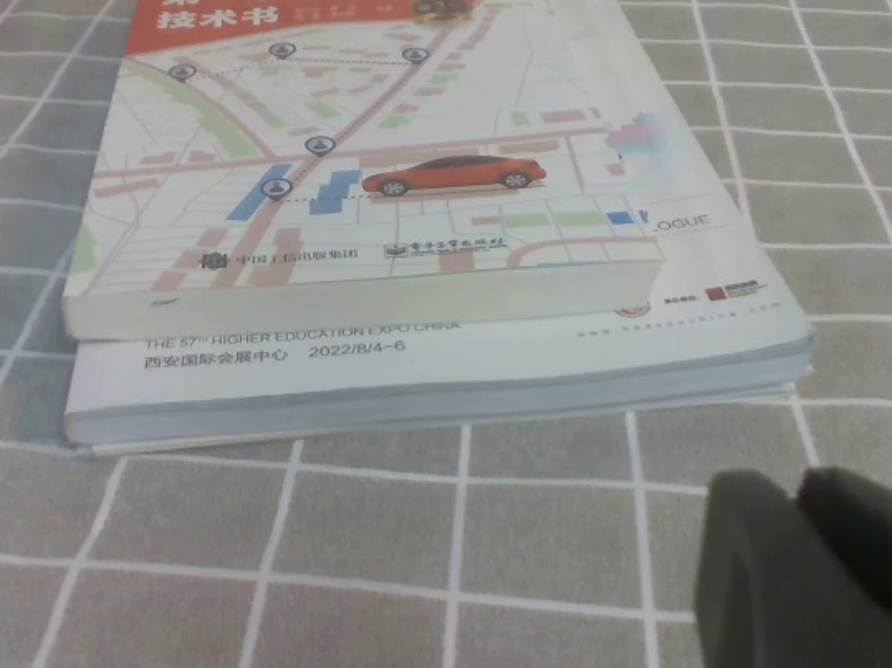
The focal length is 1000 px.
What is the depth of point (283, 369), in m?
0.287
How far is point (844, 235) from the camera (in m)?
0.357
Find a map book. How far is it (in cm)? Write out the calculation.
Pixel: (394, 174)
Edge pixels: (100, 150), (666, 129)
Size in pixels = sqrt((666 - 100)^2 + (150 - 129)^2) = 566 px
Physical size: about 20.2 cm
Depth = focal length * physical size / size in pixels = 1000 * 20.2 / 566 = 35.7 cm
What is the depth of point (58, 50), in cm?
47.0
